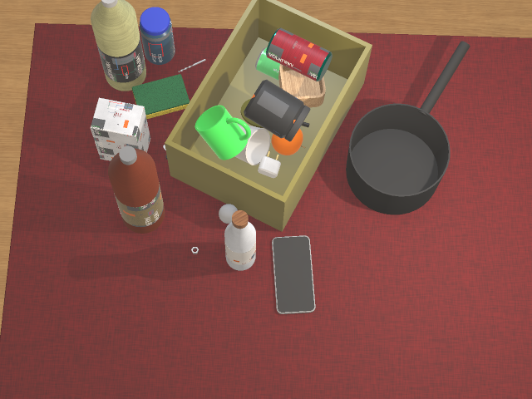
I'd like to know the width of the can near (298, 54). Answer in m. Leave out the unit.
=> 0.06
I'd like to know the width of the phone near (293, 274). Answer in m. Leave out the unit.
=> 0.07
Tell me how long the phone near (293, 274) is, end to end. Answer in m. Leave out the unit.
=> 0.16
What's the real length of the can near (298, 54), longest dimension? Answer in m. Leave out the unit.
=> 0.13
distance camera the phone near (293, 274)
Answer in m. Leave out the unit.
=> 2.18
